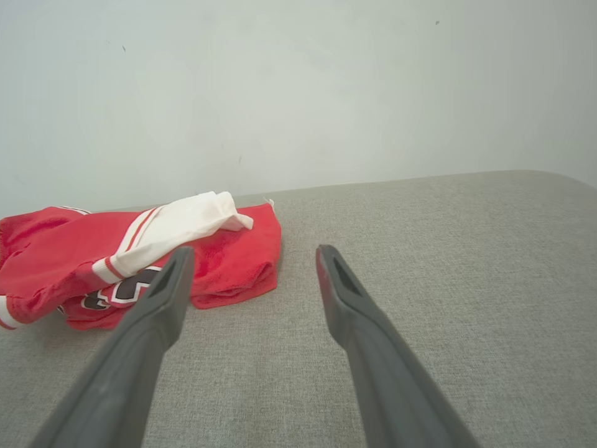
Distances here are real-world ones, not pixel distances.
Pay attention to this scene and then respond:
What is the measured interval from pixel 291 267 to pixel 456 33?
50.9 cm

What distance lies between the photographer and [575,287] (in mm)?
236

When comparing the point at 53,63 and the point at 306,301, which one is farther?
the point at 53,63

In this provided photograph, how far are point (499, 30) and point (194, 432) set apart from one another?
68.5cm

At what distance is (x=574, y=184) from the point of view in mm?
406

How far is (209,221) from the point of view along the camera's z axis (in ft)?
0.778

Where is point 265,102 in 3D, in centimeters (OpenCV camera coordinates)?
(-6.3, -23.1, 59.4)

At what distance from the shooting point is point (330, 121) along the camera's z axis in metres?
0.606

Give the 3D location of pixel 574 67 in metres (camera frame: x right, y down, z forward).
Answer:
(0.459, -0.260, 0.549)

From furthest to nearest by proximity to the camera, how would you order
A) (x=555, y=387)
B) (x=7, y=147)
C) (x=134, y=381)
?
(x=7, y=147) → (x=555, y=387) → (x=134, y=381)

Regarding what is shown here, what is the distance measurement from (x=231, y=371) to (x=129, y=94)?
614 millimetres

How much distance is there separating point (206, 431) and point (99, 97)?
2.223ft

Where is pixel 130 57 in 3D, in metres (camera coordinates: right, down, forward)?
(-0.318, -0.317, 0.565)

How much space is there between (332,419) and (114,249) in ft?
0.680

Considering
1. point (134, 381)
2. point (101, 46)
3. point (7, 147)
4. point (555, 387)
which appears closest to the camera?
point (134, 381)

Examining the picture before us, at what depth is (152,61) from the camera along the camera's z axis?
56.7 cm

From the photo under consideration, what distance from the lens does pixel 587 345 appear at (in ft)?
0.631

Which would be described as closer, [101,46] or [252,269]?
[252,269]

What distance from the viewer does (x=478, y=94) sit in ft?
1.889

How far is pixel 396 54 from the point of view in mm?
554

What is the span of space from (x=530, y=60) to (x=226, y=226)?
603 millimetres

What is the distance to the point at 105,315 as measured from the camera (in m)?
0.213

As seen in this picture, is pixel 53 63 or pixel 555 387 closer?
pixel 555 387
